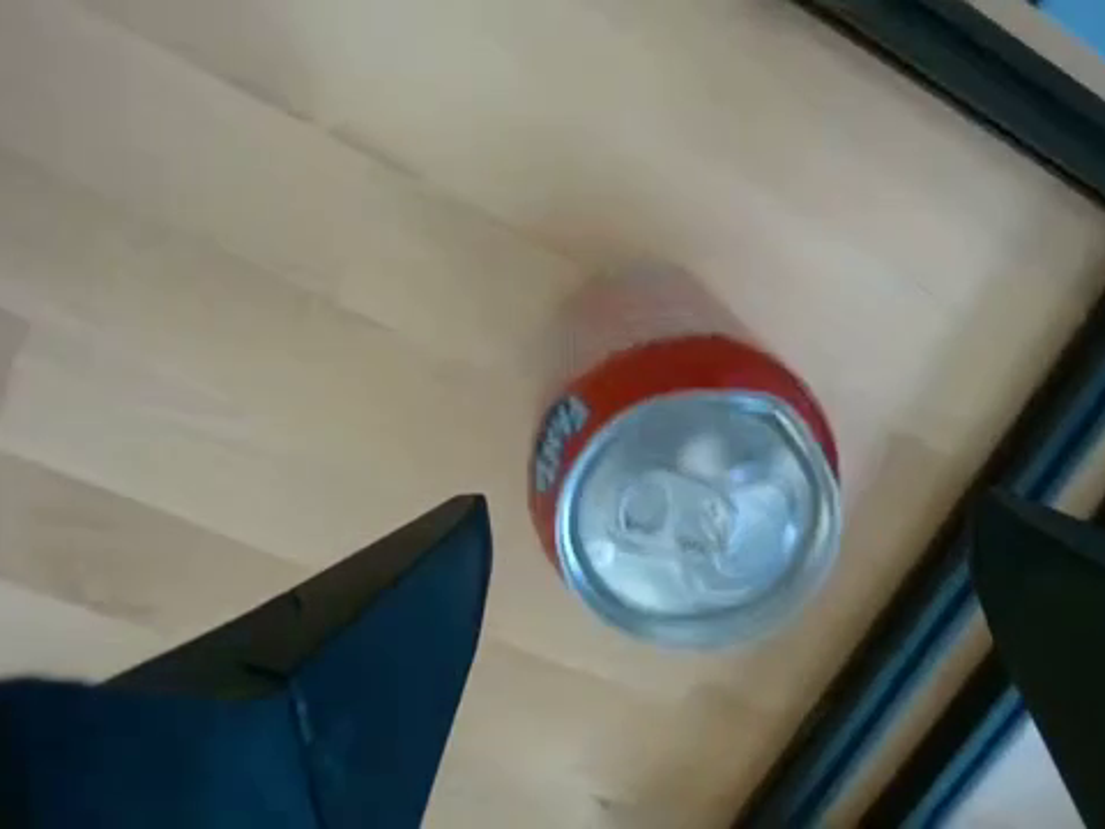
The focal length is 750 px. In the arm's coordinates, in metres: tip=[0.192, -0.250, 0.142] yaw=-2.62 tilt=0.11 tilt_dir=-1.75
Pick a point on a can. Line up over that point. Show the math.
Can: at (684, 468)
Spot straight below the gripper: (699, 470)
Offset right in the image ≈ -0.003 m
Offset up in the image ≈ 0.001 m
Image right, in the arm's axes = (cos(yaw), sin(yaw)) = (cos(-2.62), sin(-2.62)) = (-0.867, -0.498)
Image up, in the arm's axes = (-sin(yaw), cos(yaw)) = (0.498, -0.867)
Move = offset right × image right + offset up × image up = -0.003 × (-0.867, -0.498) + 0.001 × (0.498, -0.867) = (0.003, 0.001) m
New position = tip + move = (0.192, -0.250) + (0.003, 0.001) = (0.195, -0.249) m
Distance to move = √(0.003² + 0.001²) = 0.003 m
Already lined up (within 0.02 m)? 0.003 < 0.02, so yes
